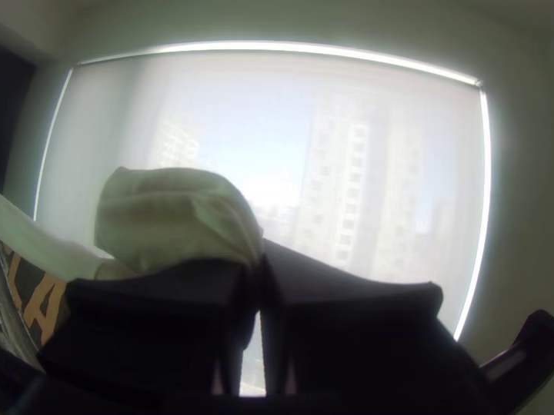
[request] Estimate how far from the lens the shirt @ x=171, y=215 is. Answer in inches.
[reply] 3.2 inches
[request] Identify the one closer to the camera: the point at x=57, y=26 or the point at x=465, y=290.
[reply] the point at x=465, y=290
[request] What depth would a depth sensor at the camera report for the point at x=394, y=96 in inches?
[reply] 29.0 inches
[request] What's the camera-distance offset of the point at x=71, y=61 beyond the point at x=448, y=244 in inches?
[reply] 7.8 inches
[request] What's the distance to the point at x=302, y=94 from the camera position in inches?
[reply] 30.5 inches
